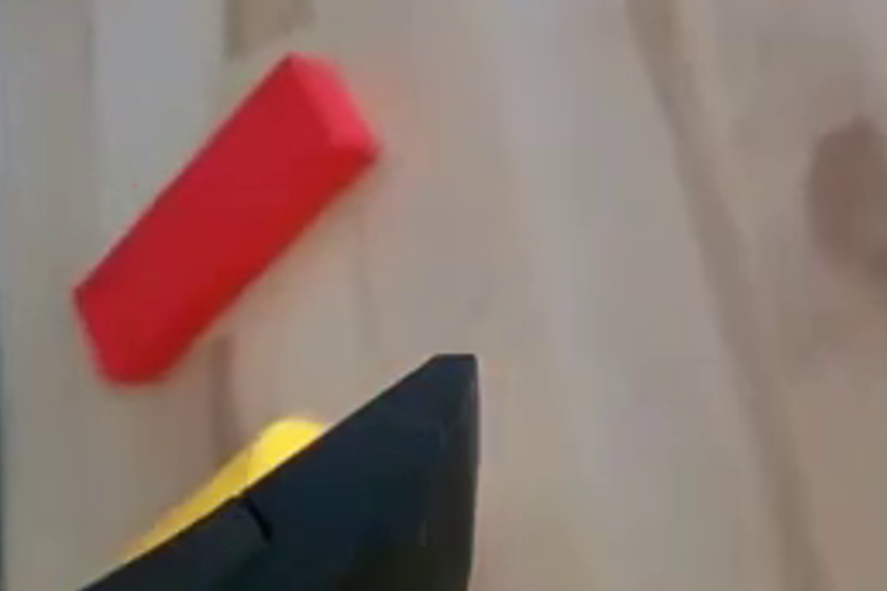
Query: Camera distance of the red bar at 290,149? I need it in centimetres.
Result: 25.1 cm
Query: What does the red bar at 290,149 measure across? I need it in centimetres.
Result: 3.1 cm
